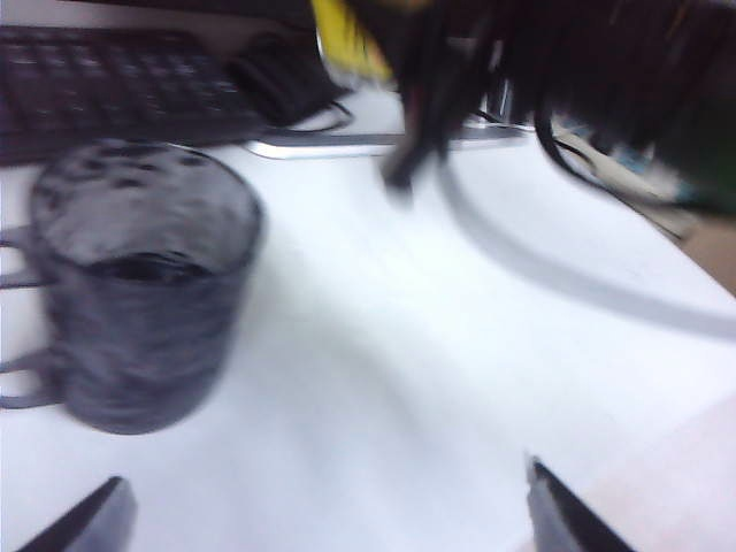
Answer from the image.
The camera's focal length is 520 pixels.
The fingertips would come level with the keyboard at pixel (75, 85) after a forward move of 11.0 in.
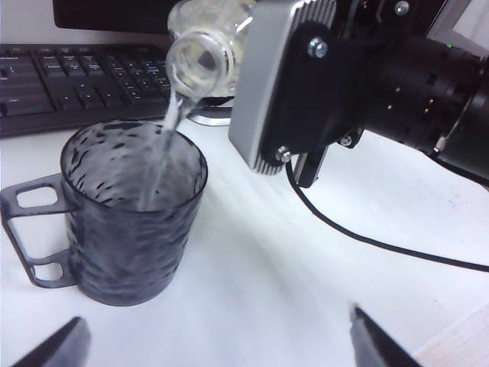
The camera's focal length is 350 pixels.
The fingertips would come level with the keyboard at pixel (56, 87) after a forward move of 10.3 in.
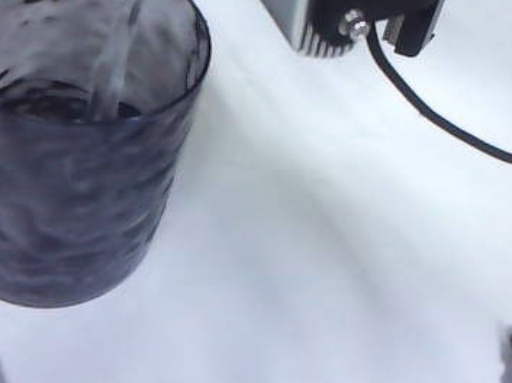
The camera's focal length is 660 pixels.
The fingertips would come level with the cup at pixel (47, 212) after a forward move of 2.8 in.
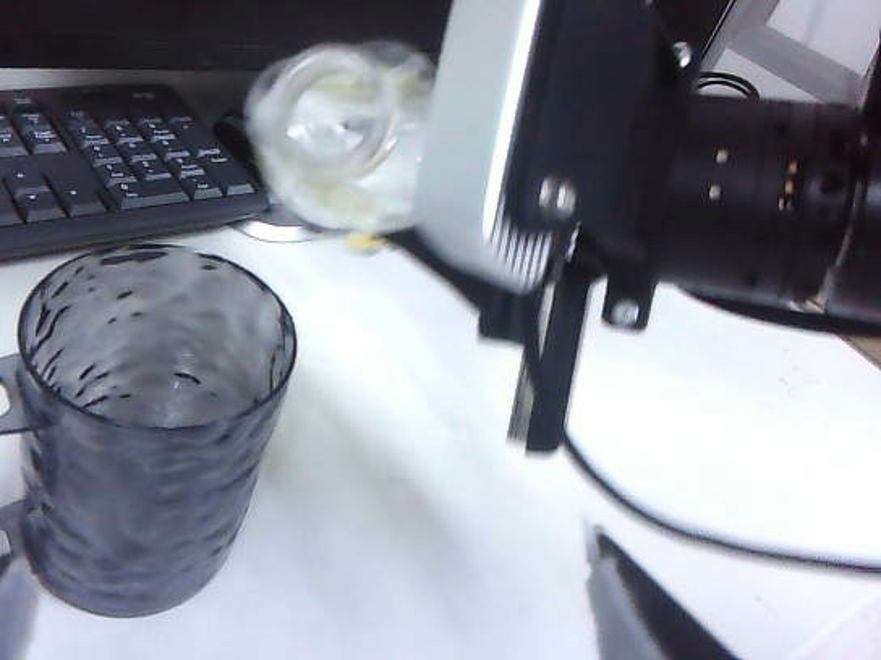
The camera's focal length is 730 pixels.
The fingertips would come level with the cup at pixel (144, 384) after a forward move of 4.3 in.
